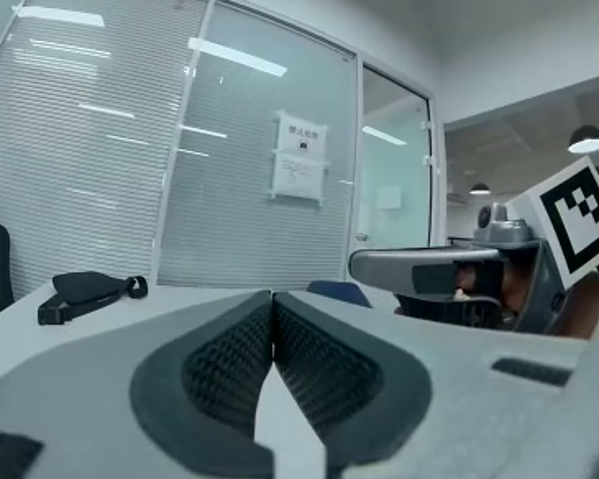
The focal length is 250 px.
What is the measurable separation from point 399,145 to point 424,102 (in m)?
0.635

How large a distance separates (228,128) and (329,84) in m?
0.738

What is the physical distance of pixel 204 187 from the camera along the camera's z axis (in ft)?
3.549

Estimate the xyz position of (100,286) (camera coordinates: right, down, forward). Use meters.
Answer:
(-0.691, 0.207, 0.741)

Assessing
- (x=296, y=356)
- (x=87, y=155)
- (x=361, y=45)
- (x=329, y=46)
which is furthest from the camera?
(x=361, y=45)

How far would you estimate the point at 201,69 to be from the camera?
97.0cm

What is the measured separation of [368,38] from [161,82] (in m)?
1.575

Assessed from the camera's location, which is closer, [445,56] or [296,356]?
[296,356]

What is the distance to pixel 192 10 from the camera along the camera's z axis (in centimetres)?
87.6

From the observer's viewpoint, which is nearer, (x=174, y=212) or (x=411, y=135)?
(x=174, y=212)

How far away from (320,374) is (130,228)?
112.6cm

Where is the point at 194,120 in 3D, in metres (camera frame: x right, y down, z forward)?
(-0.497, -0.550, 1.004)

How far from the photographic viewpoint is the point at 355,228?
1533mm

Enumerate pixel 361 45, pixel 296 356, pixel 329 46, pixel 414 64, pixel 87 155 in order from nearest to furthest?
pixel 296 356
pixel 87 155
pixel 329 46
pixel 361 45
pixel 414 64

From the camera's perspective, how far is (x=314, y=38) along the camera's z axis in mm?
1254

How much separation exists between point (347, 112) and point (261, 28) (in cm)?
75.1

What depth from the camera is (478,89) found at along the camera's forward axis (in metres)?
1.656

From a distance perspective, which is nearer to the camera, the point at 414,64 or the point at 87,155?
the point at 87,155

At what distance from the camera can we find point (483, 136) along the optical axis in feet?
12.352

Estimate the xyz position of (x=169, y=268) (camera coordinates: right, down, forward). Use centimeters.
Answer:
(-58.2, 15.3, 105.8)

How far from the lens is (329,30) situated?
1301 mm

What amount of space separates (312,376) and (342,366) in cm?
2.1

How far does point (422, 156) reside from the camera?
1.944m
